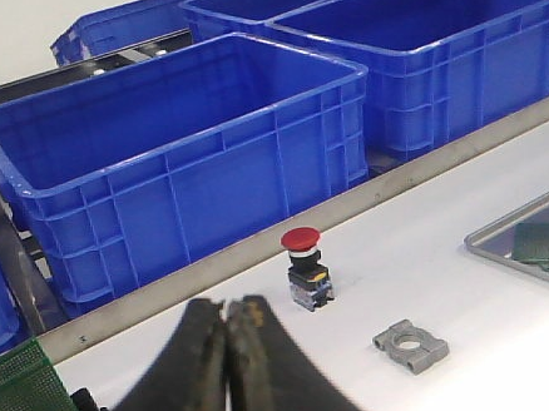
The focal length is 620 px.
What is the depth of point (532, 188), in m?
0.74
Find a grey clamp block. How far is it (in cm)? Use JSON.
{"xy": [425, 350], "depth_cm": 51.0}
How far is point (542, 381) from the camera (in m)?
0.47
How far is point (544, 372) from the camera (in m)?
0.47
